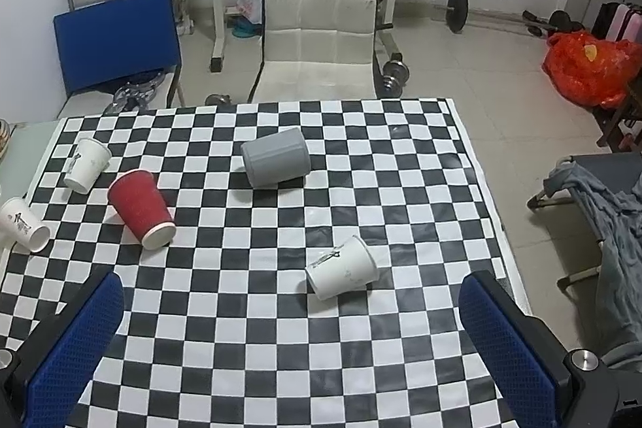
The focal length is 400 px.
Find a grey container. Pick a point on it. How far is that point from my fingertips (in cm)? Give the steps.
Where the fingertips would meet: at (293, 268), depth ≈ 12.9 cm
Grey container: at (277, 157), depth ≈ 66.4 cm
Forward = object depth - fingertip depth = 66.4 - 12.9 = 53.5 cm
Right of the fingertips ≈ -2.3 cm
Down from the fingertips ≈ -3.6 cm
Straight-line distance = √(forward² + right² + down²) = √(53.5² + (-2.3)² + (-3.6)²) = 53.7 cm
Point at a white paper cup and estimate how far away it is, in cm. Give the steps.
Pixel: (350, 266)
Edges: (311, 287), (371, 254)
Apparent size = √((371 - 311)² + (287 - 254)²) = 68 px
True size ≈ 9.5 cm
Depth = focal length × true size / apparent size = 400 × 9.5 / 68 = 55.9 cm
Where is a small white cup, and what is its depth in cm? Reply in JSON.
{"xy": [91, 157], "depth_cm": 68.5}
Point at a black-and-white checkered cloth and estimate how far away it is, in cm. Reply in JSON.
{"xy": [229, 376], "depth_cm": 49.1}
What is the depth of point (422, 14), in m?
2.617
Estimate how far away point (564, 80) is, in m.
2.001
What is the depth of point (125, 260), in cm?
60.8
